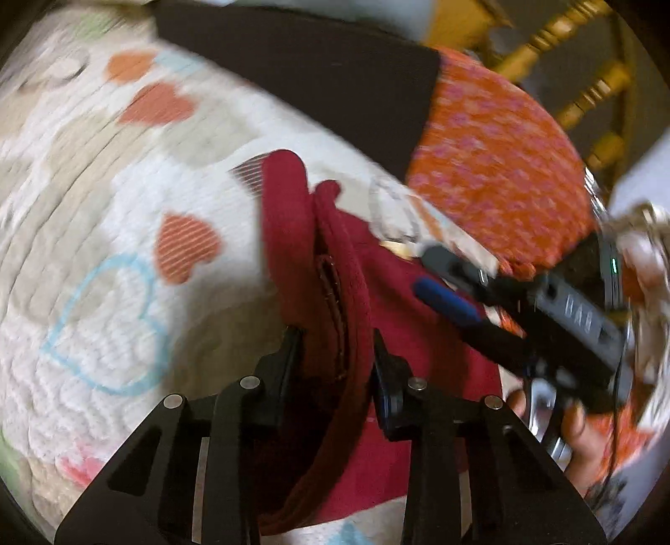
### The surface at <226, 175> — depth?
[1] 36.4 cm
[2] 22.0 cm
2

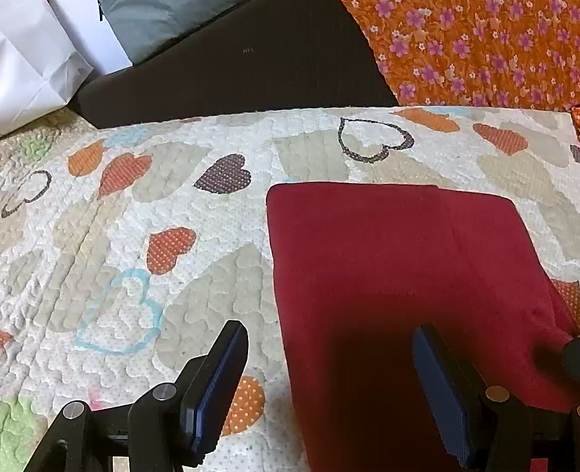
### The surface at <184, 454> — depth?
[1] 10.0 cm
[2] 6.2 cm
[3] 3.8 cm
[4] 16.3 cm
2

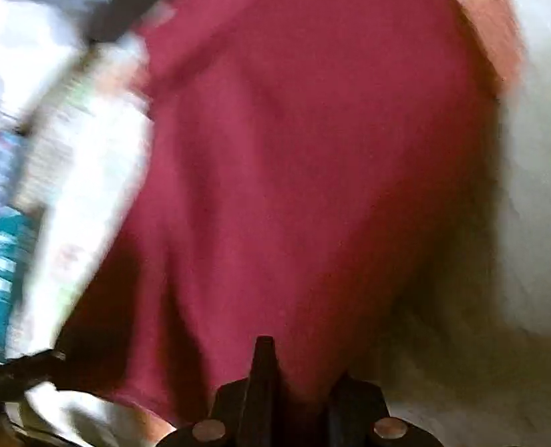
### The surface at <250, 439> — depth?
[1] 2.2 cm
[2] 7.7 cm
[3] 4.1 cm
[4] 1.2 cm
2

